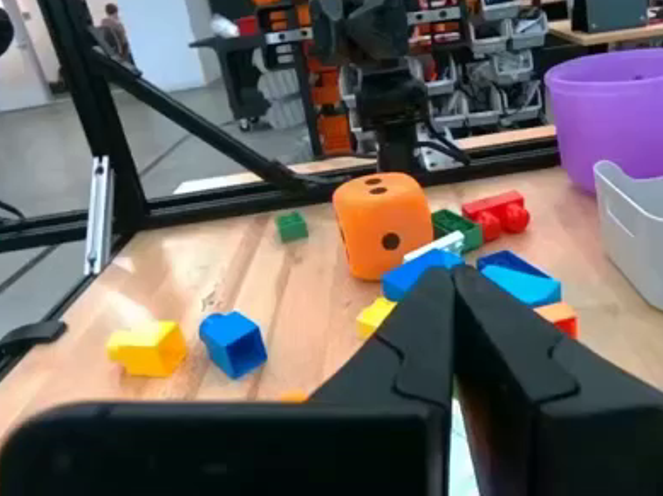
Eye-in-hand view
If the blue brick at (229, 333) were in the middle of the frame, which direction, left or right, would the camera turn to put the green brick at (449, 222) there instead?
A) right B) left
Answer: A
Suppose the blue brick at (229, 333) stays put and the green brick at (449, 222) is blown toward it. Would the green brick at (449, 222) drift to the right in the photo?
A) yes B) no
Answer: B
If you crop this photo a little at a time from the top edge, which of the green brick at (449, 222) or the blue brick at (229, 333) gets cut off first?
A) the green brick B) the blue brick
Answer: A
